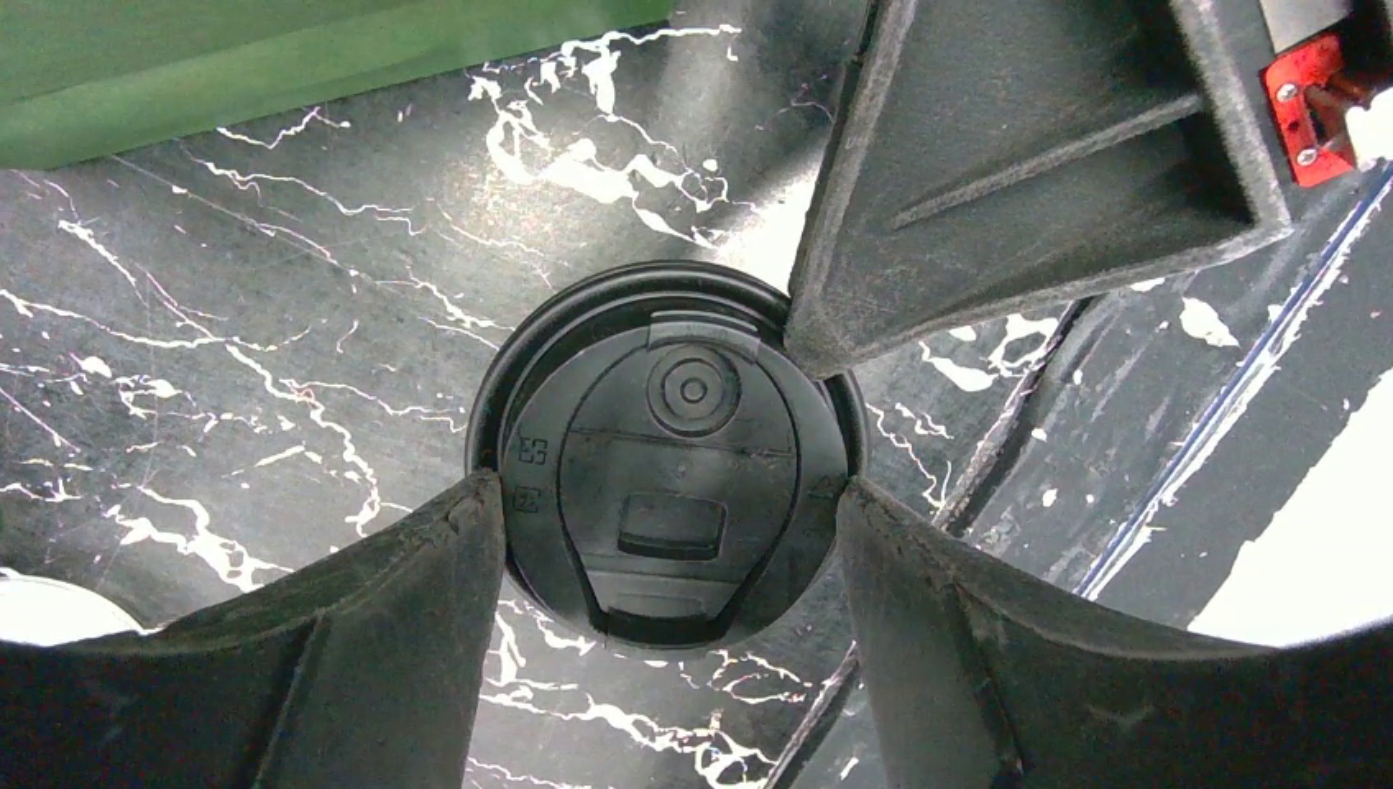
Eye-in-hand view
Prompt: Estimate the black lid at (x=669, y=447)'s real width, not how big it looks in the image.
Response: Around 7.7cm across.

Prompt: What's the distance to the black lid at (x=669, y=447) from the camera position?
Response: That's 14.1cm.

